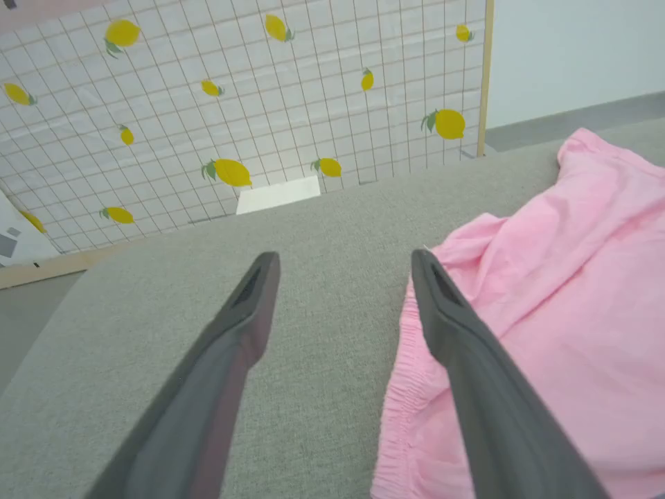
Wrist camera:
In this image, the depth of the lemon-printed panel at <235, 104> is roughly 787 mm.
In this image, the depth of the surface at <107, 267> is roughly 407 mm.
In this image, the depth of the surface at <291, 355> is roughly 243 mm.
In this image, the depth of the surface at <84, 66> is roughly 692 mm.
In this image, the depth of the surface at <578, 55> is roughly 997 mm.
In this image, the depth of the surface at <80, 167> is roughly 829 mm.
